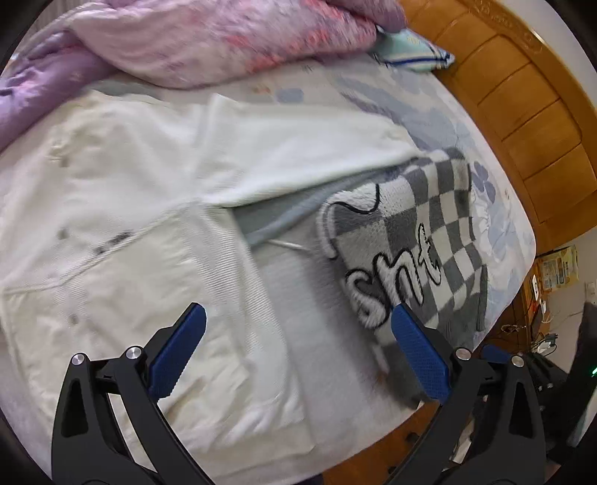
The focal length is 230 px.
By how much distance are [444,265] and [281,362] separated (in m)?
0.246

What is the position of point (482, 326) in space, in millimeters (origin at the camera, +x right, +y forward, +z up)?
(343, 300, -156)

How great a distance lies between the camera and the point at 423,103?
52.8 centimetres

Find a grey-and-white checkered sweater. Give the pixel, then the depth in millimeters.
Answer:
(428, 238), 255 millimeters

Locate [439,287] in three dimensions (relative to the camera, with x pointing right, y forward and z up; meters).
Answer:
(0.184, 0.250, -0.059)

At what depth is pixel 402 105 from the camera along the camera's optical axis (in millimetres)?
484

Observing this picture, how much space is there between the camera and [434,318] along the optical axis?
0.233m

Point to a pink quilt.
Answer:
(223,33)

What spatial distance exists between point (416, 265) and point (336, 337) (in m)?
0.133

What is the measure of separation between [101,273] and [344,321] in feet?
1.042

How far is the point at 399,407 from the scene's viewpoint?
261 millimetres

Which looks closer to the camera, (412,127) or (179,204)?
(179,204)

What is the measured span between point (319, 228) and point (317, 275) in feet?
0.198

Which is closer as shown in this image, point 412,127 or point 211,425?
point 211,425

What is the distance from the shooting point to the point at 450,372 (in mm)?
59

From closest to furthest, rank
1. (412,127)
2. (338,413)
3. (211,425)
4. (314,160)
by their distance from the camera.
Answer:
(211,425), (338,413), (314,160), (412,127)

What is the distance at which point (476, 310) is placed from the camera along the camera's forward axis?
30.1 cm

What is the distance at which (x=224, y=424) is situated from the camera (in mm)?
193

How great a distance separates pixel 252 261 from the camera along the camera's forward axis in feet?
0.861
